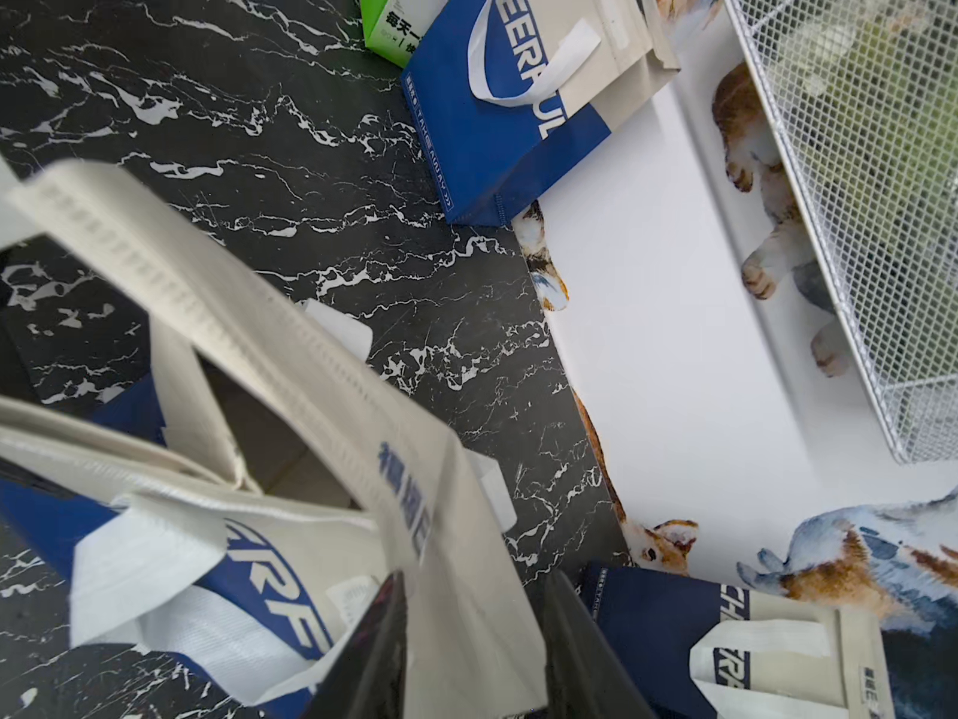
Operator: In the camera's view, which direction should the gripper travel to reach the white handle at pixel (576, 46), left or right?
(a) left
(b) right
Robot: (b)
Operator: Would pushing the white handle at pixel (576, 46) toward the gripper mean moving it leftward in the camera's view?
(a) yes
(b) no
Robot: (a)
